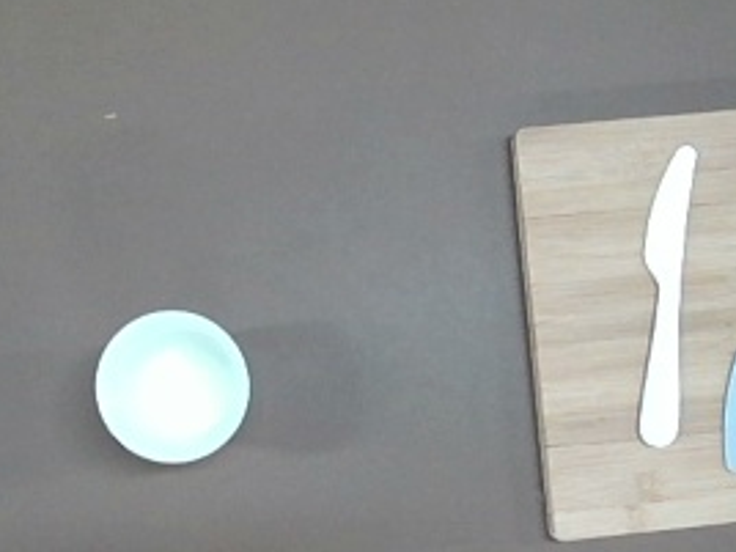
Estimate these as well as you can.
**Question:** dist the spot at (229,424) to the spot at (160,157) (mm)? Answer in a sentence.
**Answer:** Measured in 3D, the distance from the spot at (229,424) to the spot at (160,157) is 175 mm.

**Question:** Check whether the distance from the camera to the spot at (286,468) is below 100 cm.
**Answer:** yep

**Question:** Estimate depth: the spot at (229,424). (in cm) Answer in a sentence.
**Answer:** The range from the camera to the spot at (229,424) is 53.9 cm.

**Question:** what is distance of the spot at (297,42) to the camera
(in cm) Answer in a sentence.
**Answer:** The distance from the camera to the spot at (297,42) is 63.9 cm.

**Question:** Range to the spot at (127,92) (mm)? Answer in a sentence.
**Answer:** The estimated depth of the spot at (127,92) from the camera is 632 mm.

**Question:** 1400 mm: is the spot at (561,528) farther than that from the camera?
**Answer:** nope

